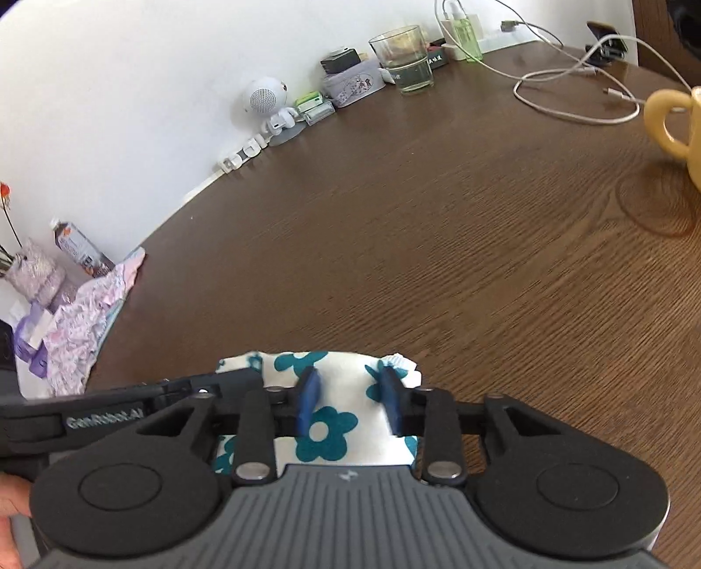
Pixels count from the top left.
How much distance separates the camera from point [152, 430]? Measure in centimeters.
6.7 cm
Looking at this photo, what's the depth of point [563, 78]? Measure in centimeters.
31.2 cm
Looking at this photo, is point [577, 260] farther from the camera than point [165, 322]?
No
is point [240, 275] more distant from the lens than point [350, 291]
Yes
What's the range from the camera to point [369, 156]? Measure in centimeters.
36.9 cm
